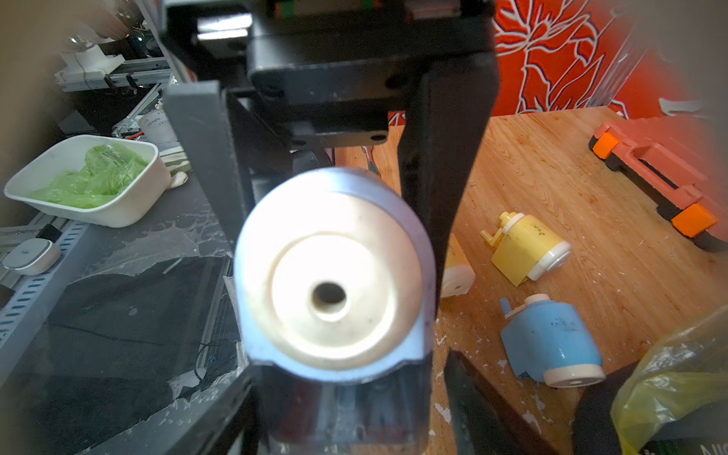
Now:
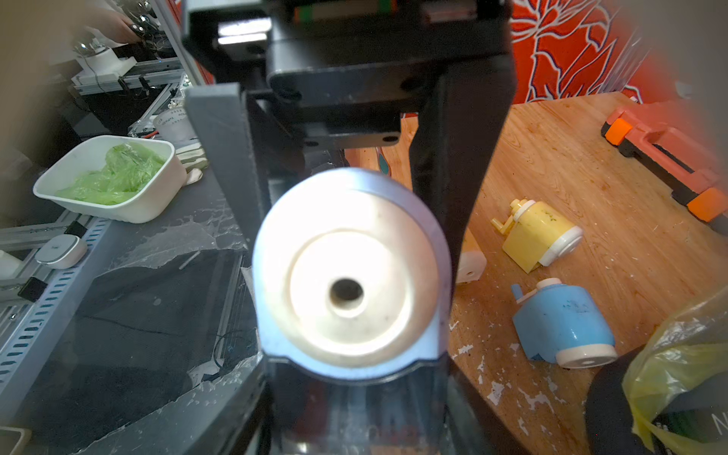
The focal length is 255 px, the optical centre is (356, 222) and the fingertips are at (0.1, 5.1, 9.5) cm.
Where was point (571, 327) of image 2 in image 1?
[559, 346]
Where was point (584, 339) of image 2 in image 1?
[572, 358]
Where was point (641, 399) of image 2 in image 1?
[629, 429]
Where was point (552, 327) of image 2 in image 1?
[540, 345]
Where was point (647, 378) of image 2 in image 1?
[635, 406]
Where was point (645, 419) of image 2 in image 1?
[633, 447]
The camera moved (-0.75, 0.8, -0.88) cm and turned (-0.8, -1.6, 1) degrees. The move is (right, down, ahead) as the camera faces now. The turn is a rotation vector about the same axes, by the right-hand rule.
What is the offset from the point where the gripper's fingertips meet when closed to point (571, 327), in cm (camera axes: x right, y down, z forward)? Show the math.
In image 1: (559, 346)
Lens distortion: small, but non-square pixels can throw off triangulation
Depth by eye ≈ 24.8 cm
Right of the camera ≈ 21.0 cm
Down from the camera ≈ 9.6 cm
Offset = (right, down, depth) - fingertips = (21.0, 9.6, 24.8) - (0.1, 5.1, 9.5) = (20.9, 4.5, 15.3) cm
Between the fingers? no
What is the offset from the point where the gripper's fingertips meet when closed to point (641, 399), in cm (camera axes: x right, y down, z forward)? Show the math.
In image 1: (629, 429)
Lens distortion: small, but non-square pixels can throw off triangulation
Depth by eye ≈ 16.7 cm
Right of the camera ≈ 18.7 cm
Down from the camera ≈ 10.9 cm
Offset = (right, down, depth) - fingertips = (18.7, 10.9, 16.7) - (0.1, 5.1, 9.5) = (18.6, 5.8, 7.2) cm
Between the fingers? no
